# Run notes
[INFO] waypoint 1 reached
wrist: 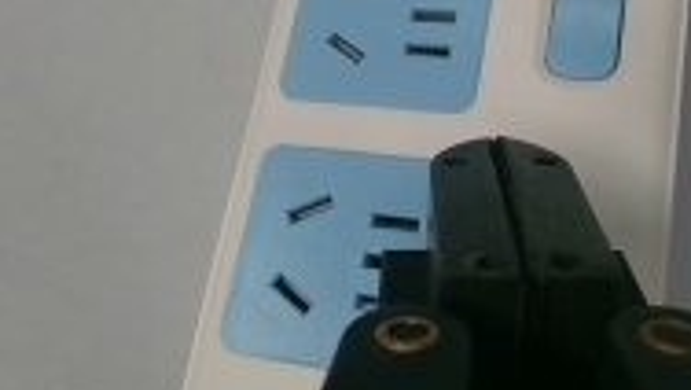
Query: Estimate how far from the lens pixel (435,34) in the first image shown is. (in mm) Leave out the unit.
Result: 131
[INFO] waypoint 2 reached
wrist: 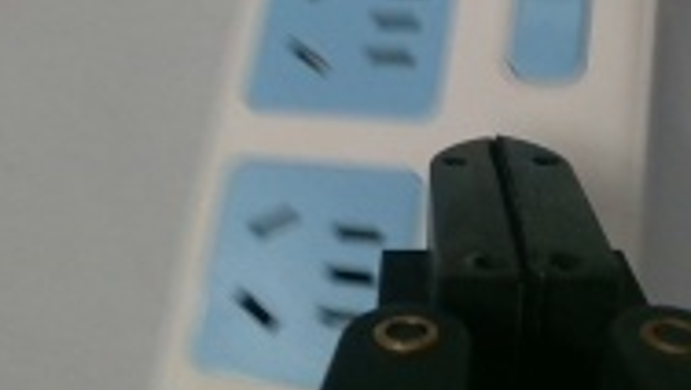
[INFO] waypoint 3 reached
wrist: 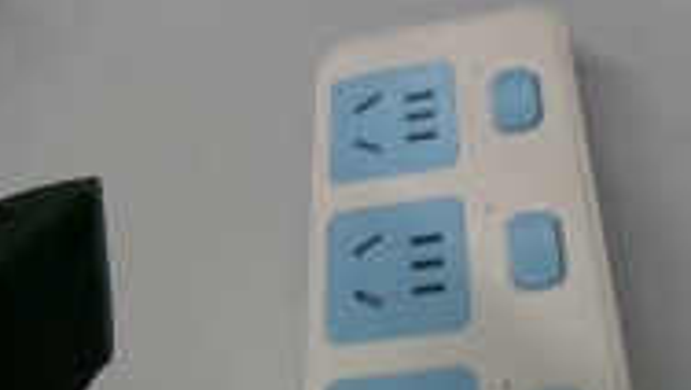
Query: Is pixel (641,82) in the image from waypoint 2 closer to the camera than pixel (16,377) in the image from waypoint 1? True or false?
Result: True
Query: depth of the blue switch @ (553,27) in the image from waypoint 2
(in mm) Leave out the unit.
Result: 120
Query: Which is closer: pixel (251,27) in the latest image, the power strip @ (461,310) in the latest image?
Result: power strip @ (461,310) in the latest image
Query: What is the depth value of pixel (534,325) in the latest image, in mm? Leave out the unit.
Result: 172
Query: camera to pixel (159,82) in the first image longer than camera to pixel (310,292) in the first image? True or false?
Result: True
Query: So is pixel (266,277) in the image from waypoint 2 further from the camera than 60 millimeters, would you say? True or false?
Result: True
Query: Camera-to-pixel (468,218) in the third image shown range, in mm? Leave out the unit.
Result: 189
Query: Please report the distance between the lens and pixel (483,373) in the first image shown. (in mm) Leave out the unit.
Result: 74
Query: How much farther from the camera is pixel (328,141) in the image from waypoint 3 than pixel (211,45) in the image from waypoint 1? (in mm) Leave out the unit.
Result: 33
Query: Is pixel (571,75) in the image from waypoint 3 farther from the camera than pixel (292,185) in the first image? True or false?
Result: True
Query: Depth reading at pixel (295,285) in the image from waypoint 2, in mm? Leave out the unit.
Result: 124
